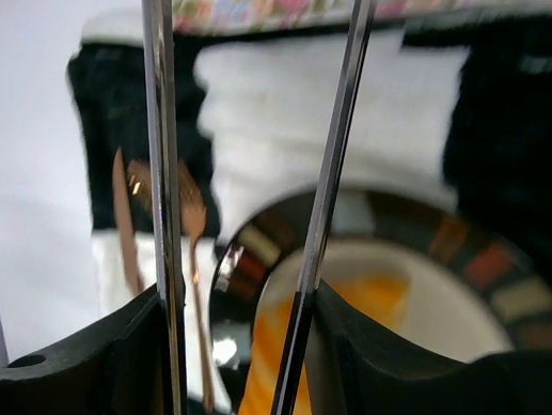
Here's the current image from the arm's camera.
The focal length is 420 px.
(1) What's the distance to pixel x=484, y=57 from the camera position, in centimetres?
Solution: Maybe 18.2 centimetres.
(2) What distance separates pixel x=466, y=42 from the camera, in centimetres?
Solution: Close to 18.7 centimetres.
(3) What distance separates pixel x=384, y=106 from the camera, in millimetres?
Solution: About 200 millimetres.
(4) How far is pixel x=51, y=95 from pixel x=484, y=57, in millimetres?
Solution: About 367 millimetres apart.
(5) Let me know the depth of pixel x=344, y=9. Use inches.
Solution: I'd estimate 8.8 inches.
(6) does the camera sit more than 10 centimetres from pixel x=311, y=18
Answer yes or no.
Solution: yes
